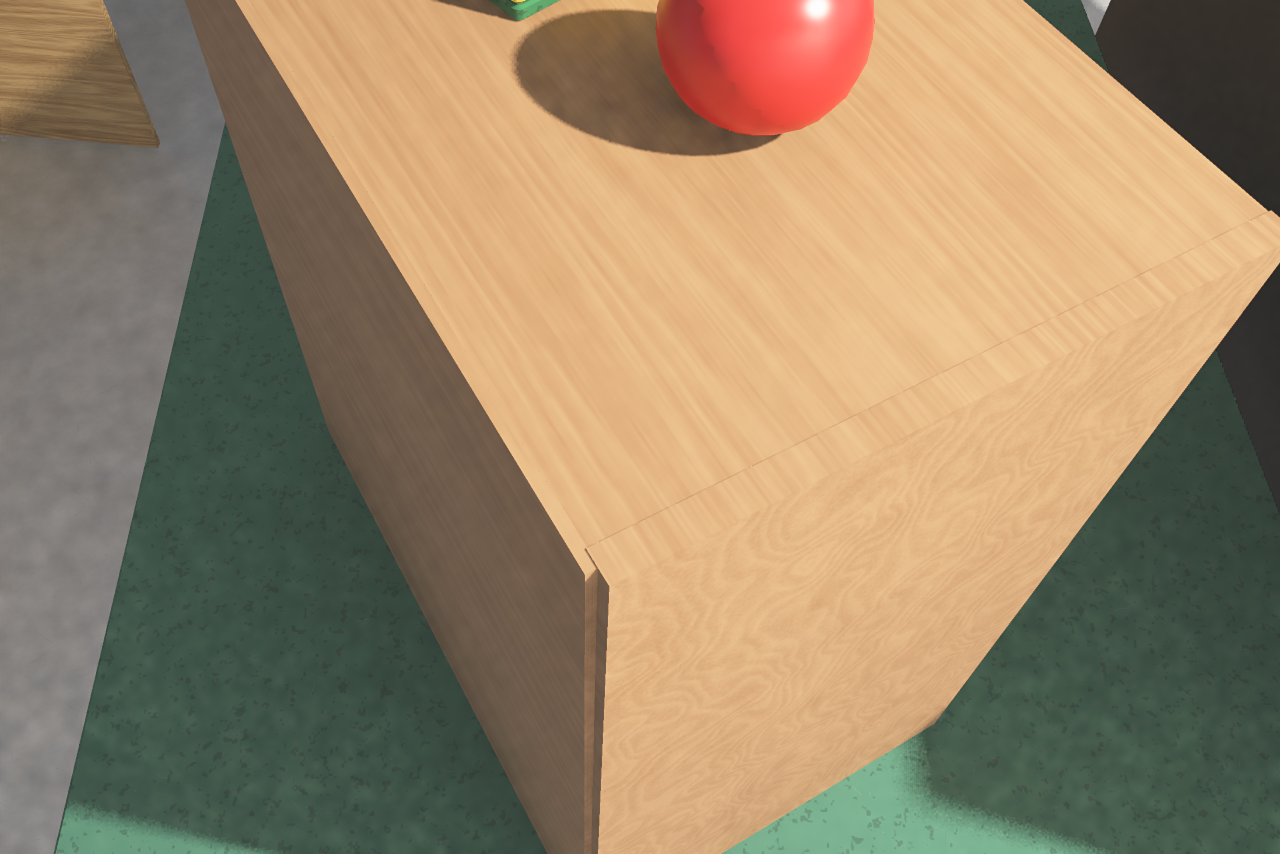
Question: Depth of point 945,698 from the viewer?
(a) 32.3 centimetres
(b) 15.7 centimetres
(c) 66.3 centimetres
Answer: c

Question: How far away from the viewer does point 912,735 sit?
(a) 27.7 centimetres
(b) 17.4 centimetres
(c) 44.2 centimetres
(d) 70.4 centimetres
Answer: d

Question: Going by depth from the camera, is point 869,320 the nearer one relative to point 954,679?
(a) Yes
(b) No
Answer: a

